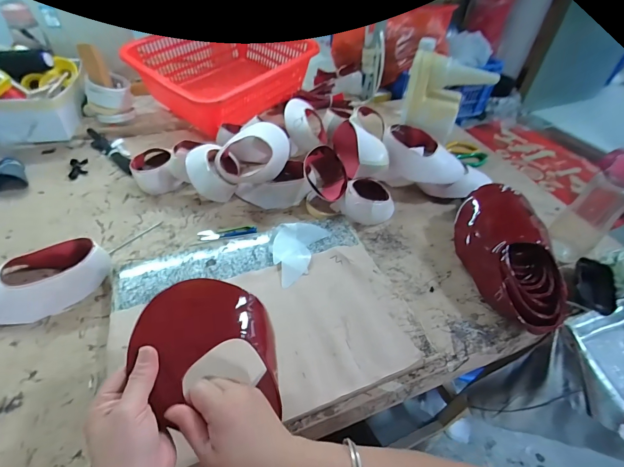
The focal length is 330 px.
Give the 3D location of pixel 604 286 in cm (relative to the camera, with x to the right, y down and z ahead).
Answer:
(48.9, 8.9, 54.9)

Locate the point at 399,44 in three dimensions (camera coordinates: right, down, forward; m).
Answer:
(0.251, -0.540, 0.941)

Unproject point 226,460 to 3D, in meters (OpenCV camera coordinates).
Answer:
(-0.069, 0.184, 0.267)

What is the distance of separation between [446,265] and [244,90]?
0.570 meters

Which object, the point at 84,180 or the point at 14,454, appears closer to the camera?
the point at 14,454

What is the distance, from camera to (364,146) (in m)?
0.633

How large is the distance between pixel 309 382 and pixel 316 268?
0.177 meters

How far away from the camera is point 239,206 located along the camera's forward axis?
25.58 inches

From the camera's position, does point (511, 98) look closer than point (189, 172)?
No

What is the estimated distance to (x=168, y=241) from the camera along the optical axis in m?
0.578

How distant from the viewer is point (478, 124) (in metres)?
2.202

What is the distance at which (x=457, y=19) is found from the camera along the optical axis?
88.41 inches

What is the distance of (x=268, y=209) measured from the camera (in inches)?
25.55

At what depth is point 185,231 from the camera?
23.36 inches

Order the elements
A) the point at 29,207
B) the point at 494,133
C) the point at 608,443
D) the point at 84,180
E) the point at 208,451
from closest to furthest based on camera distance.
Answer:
the point at 208,451
the point at 608,443
the point at 29,207
the point at 84,180
the point at 494,133

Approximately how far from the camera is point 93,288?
0.483 metres

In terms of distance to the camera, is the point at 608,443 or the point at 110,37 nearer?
the point at 608,443

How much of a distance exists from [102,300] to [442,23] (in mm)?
1145

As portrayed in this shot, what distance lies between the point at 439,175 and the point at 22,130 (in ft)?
2.889

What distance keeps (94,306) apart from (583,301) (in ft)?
2.456

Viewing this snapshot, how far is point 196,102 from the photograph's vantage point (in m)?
0.694

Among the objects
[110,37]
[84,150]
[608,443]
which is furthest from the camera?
[110,37]

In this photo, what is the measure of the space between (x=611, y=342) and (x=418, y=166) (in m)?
0.425
